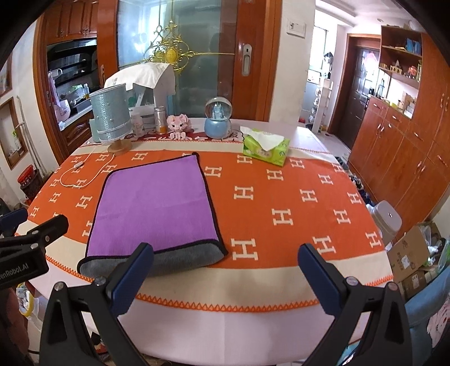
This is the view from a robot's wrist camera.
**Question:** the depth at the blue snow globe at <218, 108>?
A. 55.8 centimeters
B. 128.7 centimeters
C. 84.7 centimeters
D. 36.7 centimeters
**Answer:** A.

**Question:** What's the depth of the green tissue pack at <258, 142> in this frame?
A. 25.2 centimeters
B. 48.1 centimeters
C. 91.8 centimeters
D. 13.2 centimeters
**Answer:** B.

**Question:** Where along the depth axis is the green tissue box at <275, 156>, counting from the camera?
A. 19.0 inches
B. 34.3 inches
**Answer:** A.

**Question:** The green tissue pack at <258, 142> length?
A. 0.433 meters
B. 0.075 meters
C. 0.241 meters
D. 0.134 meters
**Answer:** D.

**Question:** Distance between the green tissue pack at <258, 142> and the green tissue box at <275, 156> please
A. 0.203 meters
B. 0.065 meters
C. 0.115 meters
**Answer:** B.

